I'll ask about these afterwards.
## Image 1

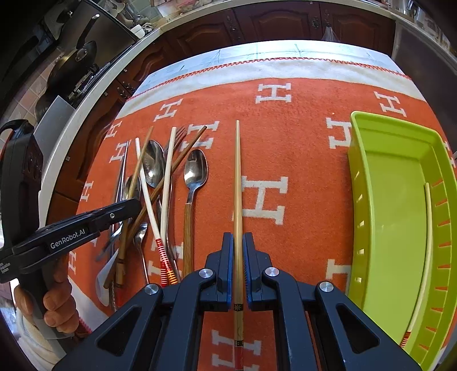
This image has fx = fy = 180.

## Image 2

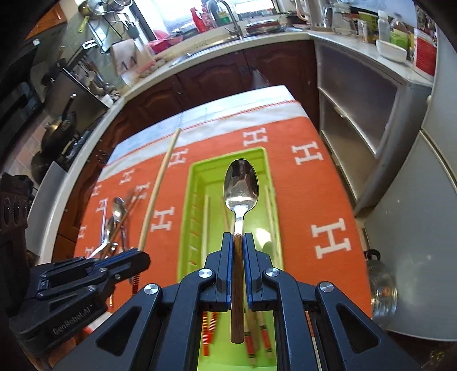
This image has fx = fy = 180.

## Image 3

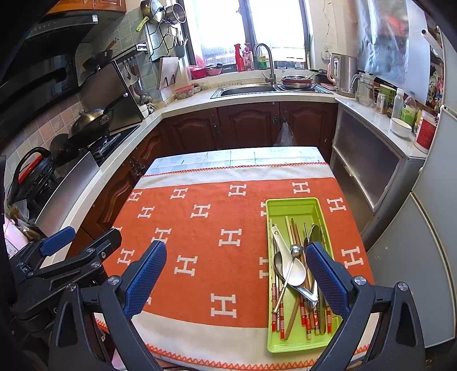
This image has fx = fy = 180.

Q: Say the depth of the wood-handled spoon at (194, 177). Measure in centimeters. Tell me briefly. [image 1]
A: The estimated depth of the wood-handled spoon at (194, 177) from the camera is 20.7 centimetres.
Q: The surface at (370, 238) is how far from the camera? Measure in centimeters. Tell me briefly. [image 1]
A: The distance from the camera to the surface at (370, 238) is 9.0 centimetres.
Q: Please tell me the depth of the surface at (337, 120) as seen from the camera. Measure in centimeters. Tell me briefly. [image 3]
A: The camera sees the surface at (337, 120) at a depth of 97.8 centimetres.
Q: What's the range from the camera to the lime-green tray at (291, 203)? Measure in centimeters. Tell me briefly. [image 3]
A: Along the camera's viewing axis, the lime-green tray at (291, 203) is 43.4 centimetres out.
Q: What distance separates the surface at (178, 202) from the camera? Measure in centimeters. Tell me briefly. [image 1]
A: Relative to the camera, the surface at (178, 202) sits at a depth of 20.8 centimetres.
